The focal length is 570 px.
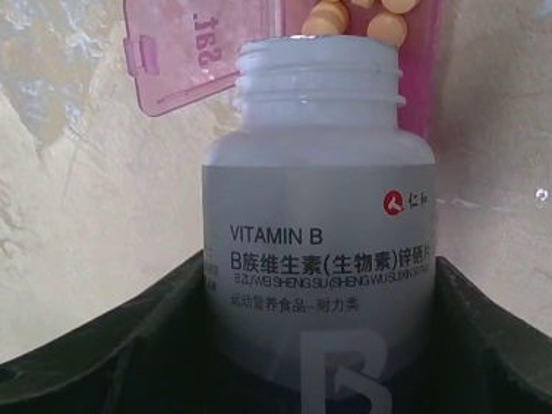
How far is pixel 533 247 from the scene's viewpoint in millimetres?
171

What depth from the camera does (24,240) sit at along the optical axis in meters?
0.269

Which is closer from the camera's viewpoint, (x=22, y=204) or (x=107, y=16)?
(x=107, y=16)

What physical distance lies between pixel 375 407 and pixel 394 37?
91 millimetres

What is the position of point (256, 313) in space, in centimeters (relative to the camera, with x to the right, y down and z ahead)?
(-0.3, 1.9, 10.7)

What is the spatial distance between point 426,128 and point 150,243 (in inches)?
4.96

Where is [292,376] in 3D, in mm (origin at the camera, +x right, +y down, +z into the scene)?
(3, 31, 106)

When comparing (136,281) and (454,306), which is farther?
(136,281)

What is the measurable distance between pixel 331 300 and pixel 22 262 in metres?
0.215

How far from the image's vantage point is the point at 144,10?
0.113 meters

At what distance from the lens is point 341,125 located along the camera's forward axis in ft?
0.351

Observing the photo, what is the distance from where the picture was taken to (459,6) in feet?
0.458

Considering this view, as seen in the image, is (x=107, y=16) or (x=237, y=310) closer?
(x=237, y=310)

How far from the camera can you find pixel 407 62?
0.150 meters

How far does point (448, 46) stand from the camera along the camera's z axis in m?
0.147

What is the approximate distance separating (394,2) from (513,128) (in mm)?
49

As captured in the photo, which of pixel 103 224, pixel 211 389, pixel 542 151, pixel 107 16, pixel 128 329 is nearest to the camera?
pixel 128 329

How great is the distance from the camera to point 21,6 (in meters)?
0.195

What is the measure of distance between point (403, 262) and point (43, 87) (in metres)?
0.158

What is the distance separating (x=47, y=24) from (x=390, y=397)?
6.34 inches

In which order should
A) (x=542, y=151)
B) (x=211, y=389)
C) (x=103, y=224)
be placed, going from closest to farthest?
(x=211, y=389)
(x=542, y=151)
(x=103, y=224)

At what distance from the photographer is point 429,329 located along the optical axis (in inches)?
4.58

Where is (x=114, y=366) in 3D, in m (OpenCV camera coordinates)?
(-0.022, 0.022, 0.083)
